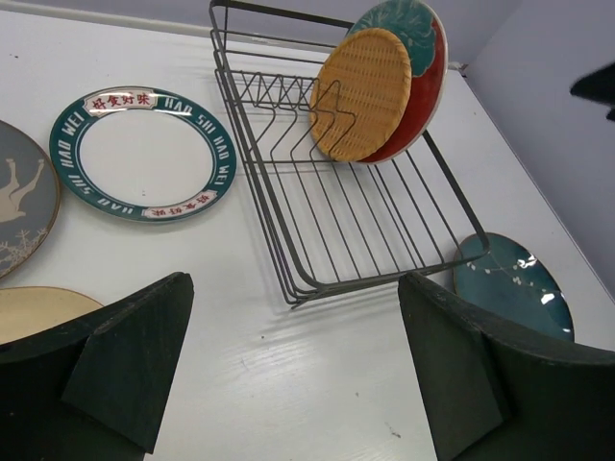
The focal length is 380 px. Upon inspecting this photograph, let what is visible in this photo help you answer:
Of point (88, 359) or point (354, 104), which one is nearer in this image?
point (88, 359)

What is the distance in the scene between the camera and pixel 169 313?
0.125 meters

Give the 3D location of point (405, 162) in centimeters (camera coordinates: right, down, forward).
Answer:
(15.7, -12.1, 62.2)

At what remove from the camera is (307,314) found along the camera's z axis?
0.428 metres

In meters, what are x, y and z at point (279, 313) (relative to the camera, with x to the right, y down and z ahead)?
(-0.034, 0.086, 0.416)

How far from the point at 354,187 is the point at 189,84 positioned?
278 millimetres

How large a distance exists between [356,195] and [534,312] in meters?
0.317

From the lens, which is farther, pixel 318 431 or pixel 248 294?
pixel 248 294

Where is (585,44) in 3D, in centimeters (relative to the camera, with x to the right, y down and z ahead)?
(52.6, -36.5, 71.0)

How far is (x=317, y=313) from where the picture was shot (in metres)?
0.433

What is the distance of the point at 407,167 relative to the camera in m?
0.619

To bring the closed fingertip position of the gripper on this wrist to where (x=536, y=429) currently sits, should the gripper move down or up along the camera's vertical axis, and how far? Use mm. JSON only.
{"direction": "down", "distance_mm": 17}

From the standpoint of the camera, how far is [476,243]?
1.845 feet

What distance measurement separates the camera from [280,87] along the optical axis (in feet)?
1.904

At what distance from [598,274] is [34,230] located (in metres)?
0.909

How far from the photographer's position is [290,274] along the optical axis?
431 mm

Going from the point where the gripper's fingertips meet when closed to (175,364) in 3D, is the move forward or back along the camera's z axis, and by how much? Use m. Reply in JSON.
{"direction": "back", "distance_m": 0.019}

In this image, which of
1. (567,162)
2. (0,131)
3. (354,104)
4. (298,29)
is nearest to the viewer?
(0,131)

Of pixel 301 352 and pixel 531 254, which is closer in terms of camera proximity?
pixel 301 352

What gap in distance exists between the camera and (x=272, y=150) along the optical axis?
523 millimetres

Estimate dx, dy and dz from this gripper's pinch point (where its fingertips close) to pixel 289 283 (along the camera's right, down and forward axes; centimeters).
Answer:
(-1.8, 3.9, 28.8)

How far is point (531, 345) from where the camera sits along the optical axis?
0.074 metres

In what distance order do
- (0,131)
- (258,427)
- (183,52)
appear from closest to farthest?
(258,427), (0,131), (183,52)

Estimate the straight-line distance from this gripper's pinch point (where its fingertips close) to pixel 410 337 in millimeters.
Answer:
49

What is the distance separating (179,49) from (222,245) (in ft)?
1.100

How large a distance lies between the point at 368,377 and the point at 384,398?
0.091 ft

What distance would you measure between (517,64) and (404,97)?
55.7 centimetres
